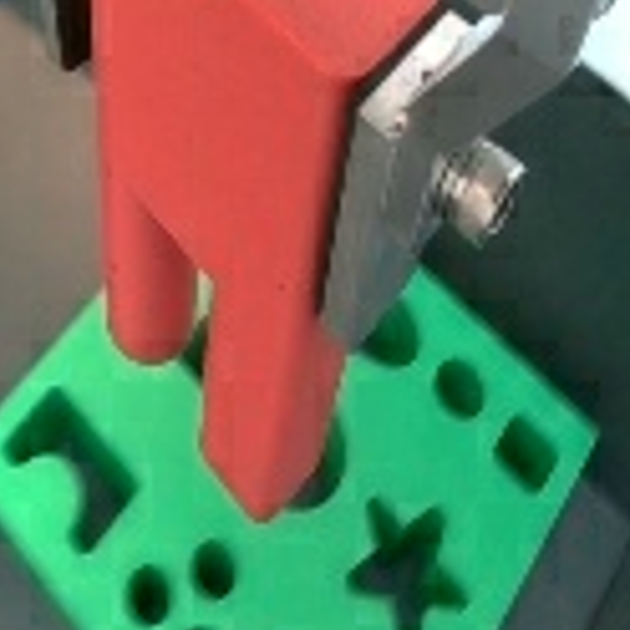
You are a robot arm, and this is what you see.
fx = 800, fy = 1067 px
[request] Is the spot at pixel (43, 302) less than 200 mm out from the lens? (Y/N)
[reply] N
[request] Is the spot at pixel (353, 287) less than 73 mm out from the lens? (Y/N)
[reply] N
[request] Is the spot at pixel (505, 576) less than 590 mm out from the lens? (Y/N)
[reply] Y
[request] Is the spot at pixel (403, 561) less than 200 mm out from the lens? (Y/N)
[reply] N
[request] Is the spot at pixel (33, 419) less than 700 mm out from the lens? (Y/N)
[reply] Y
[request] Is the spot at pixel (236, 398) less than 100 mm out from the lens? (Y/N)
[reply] N
